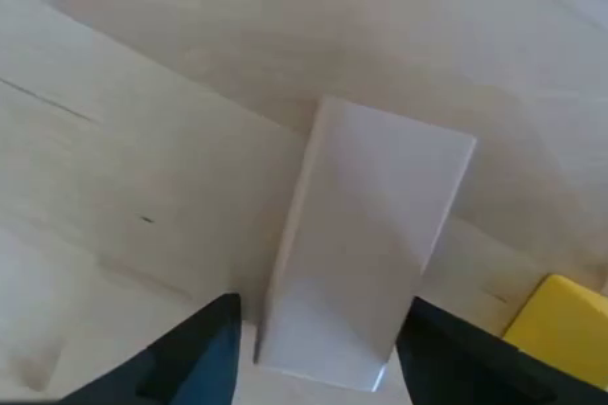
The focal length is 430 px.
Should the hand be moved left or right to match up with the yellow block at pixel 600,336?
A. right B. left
A
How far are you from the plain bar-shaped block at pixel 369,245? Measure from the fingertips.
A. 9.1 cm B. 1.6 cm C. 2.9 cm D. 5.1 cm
C
